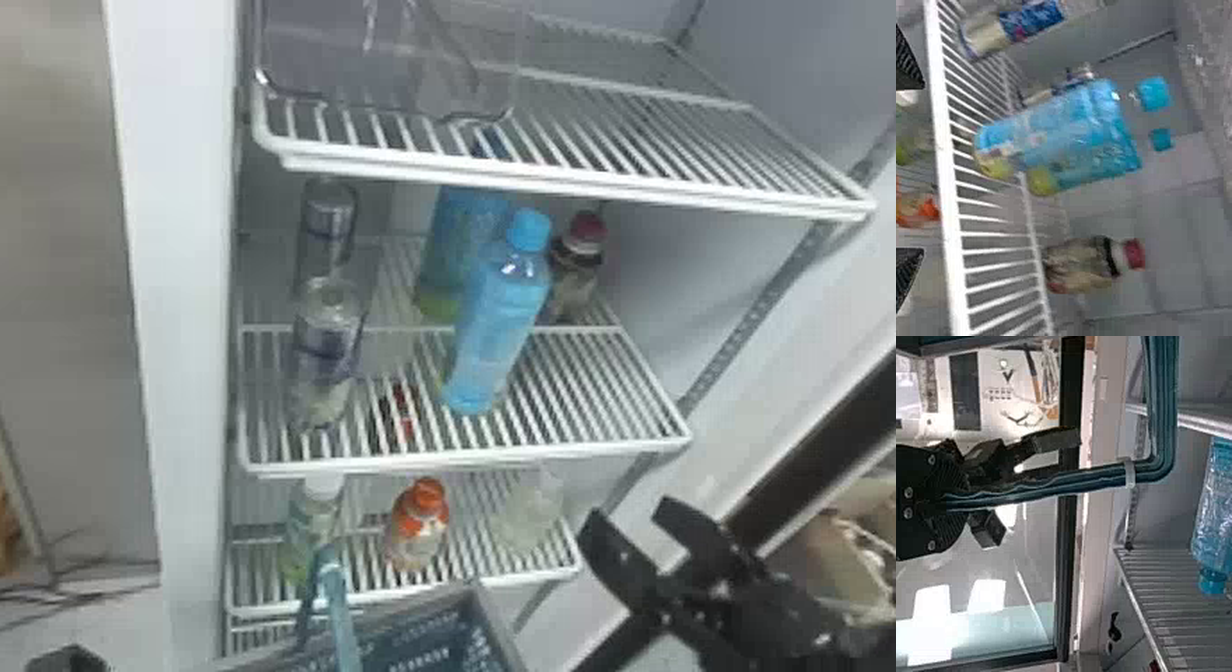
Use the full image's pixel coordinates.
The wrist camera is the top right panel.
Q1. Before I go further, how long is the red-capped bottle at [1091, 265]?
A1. Roughly 5.0 inches

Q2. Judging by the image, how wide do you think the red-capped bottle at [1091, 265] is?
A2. Roughly 2.4 inches

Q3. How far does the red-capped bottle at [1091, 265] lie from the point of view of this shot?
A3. Roughly 14.9 inches

